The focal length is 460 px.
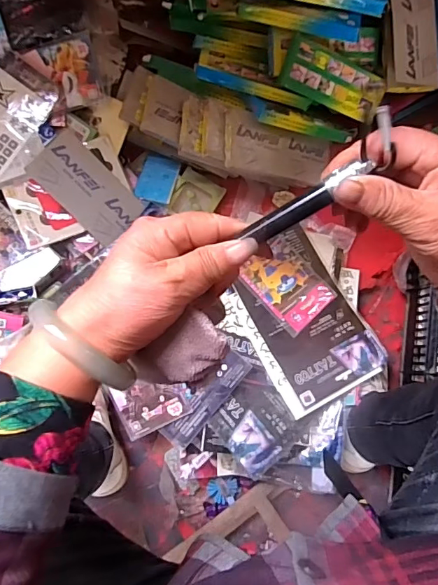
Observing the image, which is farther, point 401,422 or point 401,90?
point 401,90

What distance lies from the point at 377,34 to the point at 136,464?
78.7 cm

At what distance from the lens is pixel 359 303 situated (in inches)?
30.61

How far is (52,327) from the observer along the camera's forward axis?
257 mm

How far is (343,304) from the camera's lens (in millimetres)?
748

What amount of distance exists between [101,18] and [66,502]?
712mm

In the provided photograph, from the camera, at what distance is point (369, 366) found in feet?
2.291

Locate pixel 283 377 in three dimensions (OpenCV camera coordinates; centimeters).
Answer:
(10.0, 12.9, 69.1)

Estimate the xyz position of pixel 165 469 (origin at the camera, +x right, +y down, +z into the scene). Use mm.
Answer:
(-83, 278, 721)

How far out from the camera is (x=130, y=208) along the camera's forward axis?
72.3 centimetres

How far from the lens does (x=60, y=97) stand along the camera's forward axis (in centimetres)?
71.0

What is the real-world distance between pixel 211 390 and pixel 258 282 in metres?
0.186

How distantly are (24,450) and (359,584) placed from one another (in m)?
0.195

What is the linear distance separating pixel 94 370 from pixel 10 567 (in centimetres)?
10.5

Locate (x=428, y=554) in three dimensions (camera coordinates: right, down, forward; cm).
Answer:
(12.4, 15.4, 26.1)

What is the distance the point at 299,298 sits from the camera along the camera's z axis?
0.732 metres

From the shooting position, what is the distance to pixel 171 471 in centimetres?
72.5

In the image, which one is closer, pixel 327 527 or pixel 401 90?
pixel 327 527

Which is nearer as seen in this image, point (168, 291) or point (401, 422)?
point (168, 291)

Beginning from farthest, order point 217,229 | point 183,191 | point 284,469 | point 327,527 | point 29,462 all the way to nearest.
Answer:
point 183,191 → point 284,469 → point 327,527 → point 217,229 → point 29,462

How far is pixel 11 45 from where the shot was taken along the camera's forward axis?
0.708 metres

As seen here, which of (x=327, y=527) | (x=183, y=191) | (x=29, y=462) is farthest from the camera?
(x=183, y=191)

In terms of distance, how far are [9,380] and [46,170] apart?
1.688 ft
